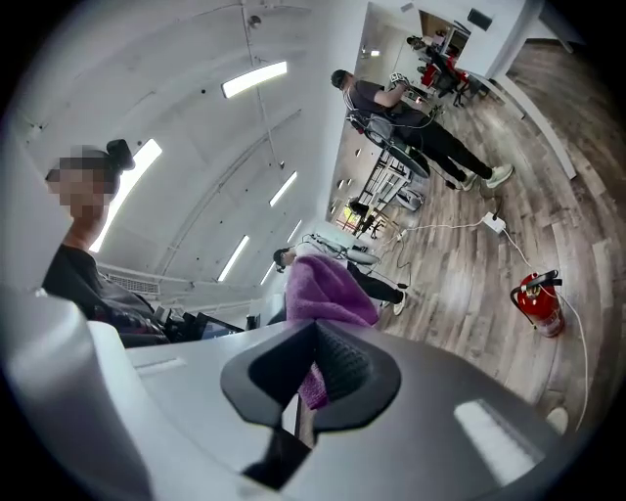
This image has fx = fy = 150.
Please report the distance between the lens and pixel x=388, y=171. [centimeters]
Around 324.7 cm.
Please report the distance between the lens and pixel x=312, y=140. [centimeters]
Around 368.4 cm.
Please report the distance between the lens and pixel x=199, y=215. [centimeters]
Around 213.0 cm.
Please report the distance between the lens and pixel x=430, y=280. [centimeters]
Around 114.6 cm.
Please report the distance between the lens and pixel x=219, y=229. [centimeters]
Around 311.7 cm.
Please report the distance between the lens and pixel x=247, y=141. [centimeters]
Around 235.7 cm.
